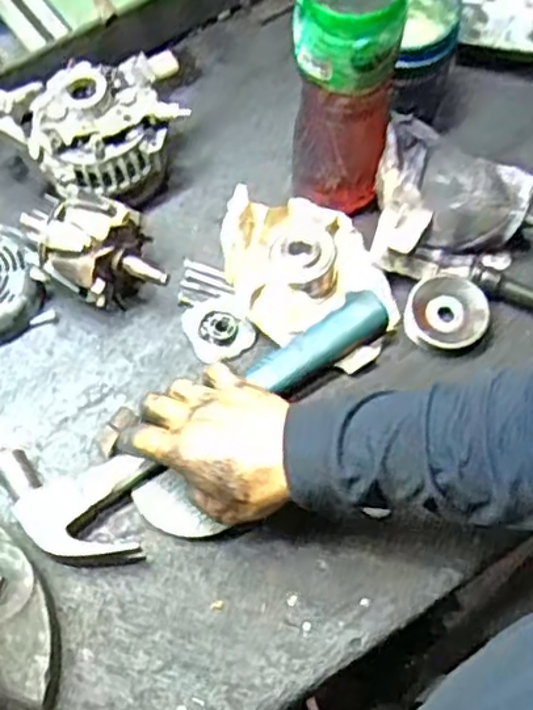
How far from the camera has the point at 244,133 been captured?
76.2 cm

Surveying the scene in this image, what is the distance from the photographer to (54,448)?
62.7 cm

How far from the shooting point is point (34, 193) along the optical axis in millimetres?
746

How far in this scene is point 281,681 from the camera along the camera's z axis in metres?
0.544

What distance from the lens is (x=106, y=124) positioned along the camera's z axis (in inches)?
26.21

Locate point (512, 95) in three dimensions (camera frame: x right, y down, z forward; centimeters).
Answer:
(23.0, -24.0, 80.2)

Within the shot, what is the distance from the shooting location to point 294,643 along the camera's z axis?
56.3 cm

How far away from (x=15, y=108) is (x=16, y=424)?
0.270 m

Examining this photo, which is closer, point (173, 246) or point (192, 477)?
point (192, 477)

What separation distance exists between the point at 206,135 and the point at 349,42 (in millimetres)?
204

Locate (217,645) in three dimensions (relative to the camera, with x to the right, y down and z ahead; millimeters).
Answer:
(-36, 212, 559)

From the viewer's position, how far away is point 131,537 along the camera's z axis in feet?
1.954

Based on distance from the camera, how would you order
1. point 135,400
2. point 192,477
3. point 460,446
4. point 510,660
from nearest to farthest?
point 510,660 < point 460,446 < point 192,477 < point 135,400

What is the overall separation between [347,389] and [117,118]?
0.943 ft

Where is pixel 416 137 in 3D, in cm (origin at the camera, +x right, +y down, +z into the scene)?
(12.4, -17.8, 70.2)

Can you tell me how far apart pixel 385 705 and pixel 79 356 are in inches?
33.28

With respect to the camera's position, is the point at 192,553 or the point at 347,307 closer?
the point at 192,553

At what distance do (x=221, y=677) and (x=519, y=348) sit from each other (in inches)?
14.48

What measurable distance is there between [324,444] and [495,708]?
0.704ft

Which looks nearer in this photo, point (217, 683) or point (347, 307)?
point (217, 683)

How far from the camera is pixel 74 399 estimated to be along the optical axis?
648 millimetres

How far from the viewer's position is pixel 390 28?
0.595 m

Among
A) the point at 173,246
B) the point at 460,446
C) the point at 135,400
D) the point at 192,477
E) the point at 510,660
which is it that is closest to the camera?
the point at 510,660
